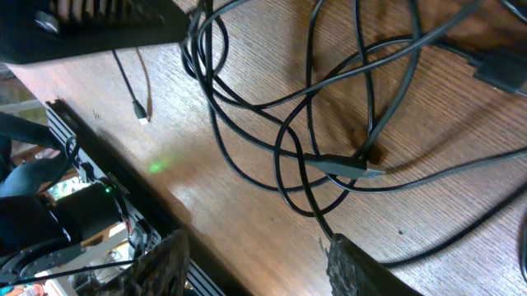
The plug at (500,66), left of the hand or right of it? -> right
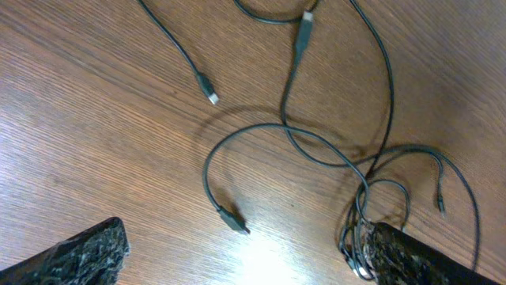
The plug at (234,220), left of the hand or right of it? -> left
